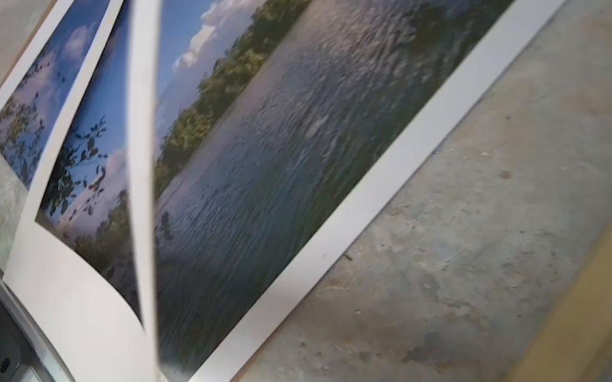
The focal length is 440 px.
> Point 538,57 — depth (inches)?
around 9.5 in
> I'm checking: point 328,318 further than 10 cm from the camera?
yep
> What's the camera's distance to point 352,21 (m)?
around 0.267 m
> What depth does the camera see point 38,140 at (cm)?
around 30.0 cm
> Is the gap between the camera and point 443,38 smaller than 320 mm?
yep
